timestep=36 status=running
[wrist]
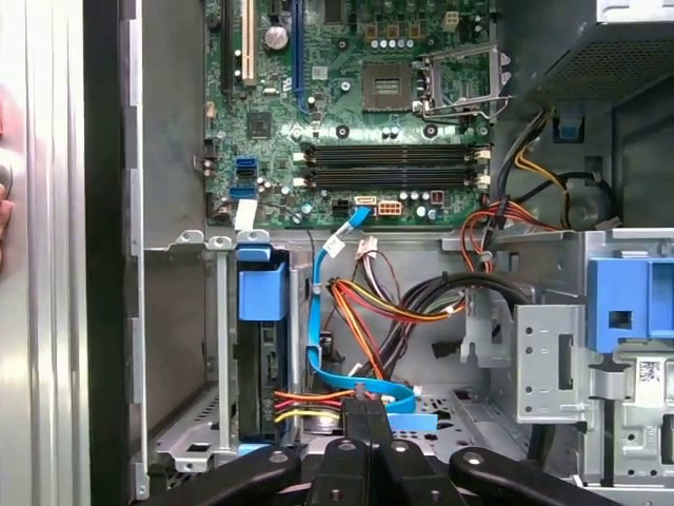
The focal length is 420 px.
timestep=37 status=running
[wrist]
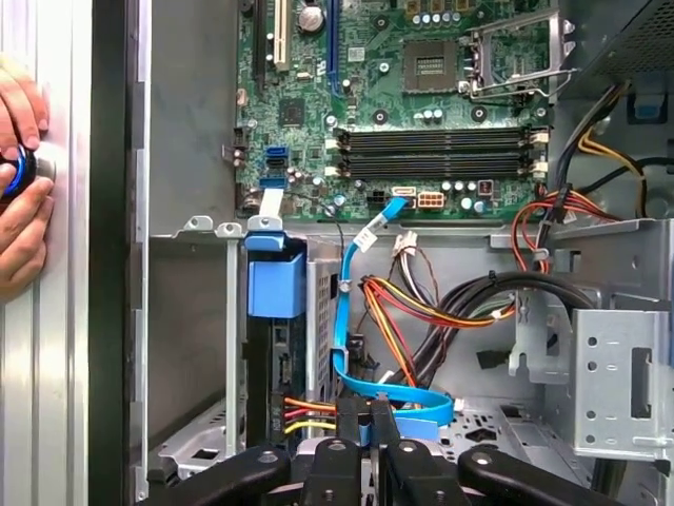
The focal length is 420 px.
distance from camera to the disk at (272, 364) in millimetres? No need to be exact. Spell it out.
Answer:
Two hundred three millimetres.
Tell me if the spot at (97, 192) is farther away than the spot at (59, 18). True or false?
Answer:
False.
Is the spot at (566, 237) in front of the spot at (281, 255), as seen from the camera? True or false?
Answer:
False.
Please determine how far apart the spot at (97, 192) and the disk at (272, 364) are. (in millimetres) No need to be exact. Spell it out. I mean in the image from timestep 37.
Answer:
One hundred seventeen millimetres.
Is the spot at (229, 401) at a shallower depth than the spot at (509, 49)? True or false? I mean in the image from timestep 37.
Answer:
True.
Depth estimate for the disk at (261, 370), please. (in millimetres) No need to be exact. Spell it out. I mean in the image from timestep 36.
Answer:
Two hundred twenty-seven millimetres.
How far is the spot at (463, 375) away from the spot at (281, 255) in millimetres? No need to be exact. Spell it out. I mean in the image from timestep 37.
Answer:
Two hundred ten millimetres.
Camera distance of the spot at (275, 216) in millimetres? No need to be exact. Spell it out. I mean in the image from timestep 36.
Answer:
Three hundred sixty-six millimetres.
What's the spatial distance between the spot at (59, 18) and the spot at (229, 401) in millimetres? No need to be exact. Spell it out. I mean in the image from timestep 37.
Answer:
Four hundred seventeen millimetres.
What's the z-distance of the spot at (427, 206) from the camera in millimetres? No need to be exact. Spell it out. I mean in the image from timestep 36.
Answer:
Three hundred fifty-eight millimetres.
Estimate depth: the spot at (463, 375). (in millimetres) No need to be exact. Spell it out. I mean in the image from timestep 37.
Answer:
Three hundred thirty-seven millimetres.
